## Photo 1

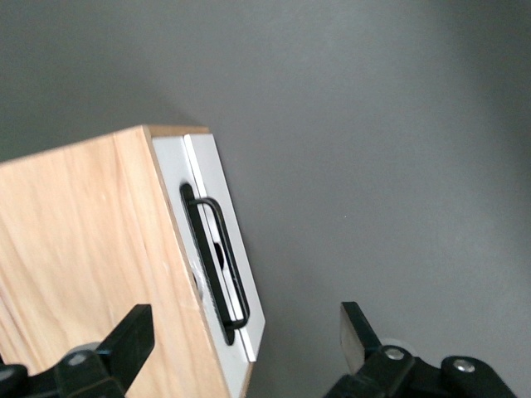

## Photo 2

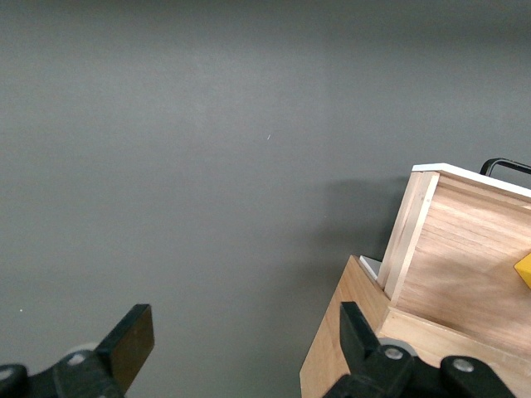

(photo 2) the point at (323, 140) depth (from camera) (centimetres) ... 54.9
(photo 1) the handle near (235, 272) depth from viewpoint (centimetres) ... 37.7
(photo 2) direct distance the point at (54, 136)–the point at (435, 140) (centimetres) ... 66.5
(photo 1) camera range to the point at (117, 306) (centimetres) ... 34.5
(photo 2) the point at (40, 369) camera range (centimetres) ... 64.3
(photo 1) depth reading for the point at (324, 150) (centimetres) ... 49.0
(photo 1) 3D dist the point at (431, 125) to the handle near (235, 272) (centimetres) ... 34.7
